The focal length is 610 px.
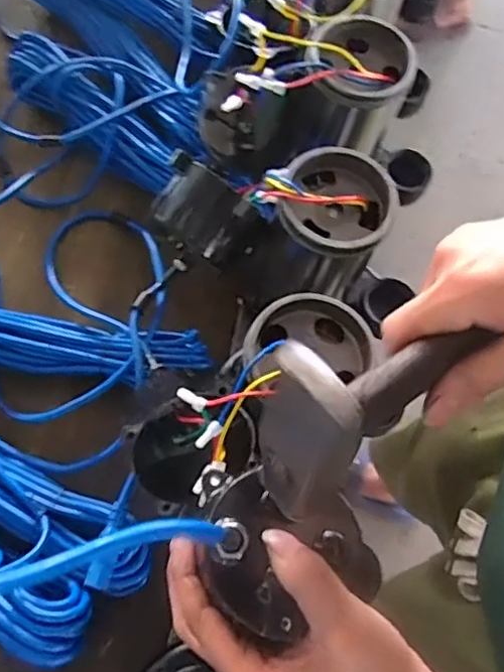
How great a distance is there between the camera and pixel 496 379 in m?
0.29

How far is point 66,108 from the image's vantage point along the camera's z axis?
657 mm

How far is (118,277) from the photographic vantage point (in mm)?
616

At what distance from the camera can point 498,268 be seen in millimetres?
272

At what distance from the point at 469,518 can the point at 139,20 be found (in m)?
0.62

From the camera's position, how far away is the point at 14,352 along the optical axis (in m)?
0.55

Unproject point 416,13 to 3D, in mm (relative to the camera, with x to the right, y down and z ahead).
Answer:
(208, -411, 776)

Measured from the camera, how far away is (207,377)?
475mm

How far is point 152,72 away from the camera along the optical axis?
2.190 feet

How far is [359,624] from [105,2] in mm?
691

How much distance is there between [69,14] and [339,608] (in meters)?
0.71

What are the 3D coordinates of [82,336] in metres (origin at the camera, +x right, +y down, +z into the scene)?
(-0.158, -0.001, 0.558)

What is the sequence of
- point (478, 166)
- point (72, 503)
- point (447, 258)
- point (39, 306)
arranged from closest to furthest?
point (447, 258), point (72, 503), point (39, 306), point (478, 166)

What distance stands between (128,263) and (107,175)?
104 millimetres

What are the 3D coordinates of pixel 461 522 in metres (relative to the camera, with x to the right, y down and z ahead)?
(0.170, 0.152, 0.521)

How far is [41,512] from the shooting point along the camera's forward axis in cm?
50.2

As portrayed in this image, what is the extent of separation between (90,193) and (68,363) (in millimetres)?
204

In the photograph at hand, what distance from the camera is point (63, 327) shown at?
1.829ft

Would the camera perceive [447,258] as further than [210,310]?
No

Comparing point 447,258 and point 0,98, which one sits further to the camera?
point 0,98

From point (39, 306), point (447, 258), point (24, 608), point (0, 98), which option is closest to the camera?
point (447, 258)

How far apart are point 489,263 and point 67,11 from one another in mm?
648

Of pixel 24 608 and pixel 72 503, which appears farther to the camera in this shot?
pixel 72 503
